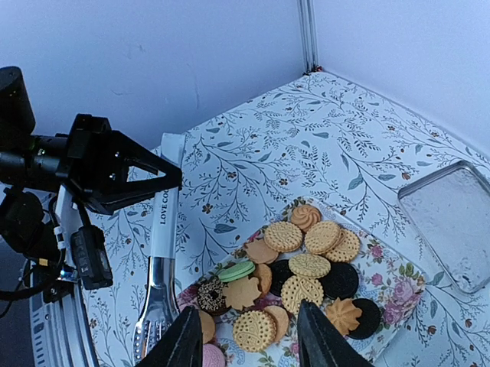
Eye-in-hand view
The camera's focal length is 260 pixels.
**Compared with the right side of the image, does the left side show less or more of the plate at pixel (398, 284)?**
less

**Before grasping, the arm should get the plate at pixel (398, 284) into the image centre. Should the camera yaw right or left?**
right

